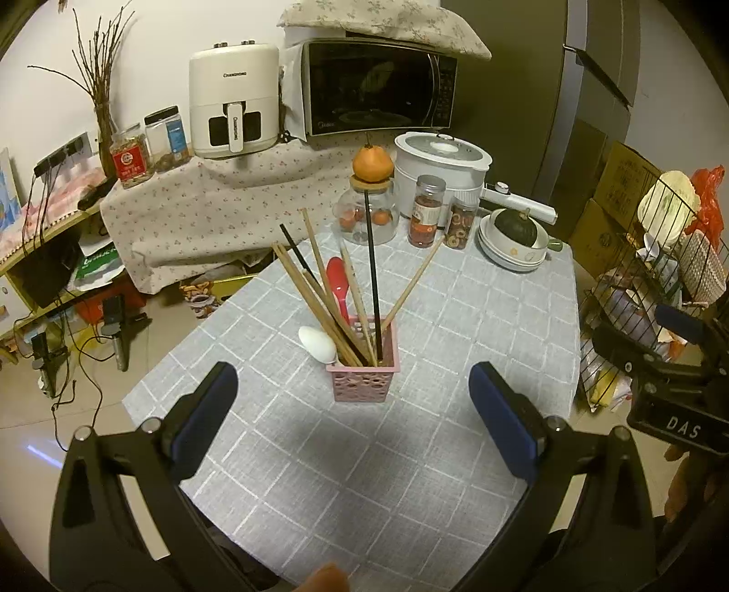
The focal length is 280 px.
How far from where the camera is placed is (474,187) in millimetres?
546

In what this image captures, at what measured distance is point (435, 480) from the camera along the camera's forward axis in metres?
0.27

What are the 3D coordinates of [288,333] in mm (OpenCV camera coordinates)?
(-99, 72, 422)

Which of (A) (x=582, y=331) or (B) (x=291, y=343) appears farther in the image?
(A) (x=582, y=331)

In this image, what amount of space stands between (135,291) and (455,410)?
0.93 m

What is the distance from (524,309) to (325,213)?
0.57m

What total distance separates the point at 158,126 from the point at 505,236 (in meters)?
0.82

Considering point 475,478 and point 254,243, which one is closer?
point 475,478

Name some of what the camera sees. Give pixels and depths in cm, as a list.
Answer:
- grey checked tabletop (479, 318): 45.0 cm

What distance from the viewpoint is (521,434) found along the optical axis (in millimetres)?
67

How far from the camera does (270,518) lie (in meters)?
0.23

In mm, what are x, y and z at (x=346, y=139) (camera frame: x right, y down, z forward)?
(-14, -394, 676)

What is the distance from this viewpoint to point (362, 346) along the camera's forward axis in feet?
1.06

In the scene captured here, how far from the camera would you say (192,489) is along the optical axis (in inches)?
9.45

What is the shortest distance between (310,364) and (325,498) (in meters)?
0.19

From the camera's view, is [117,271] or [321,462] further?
[117,271]

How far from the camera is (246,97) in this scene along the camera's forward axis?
1.643 ft

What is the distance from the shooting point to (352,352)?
0.32m
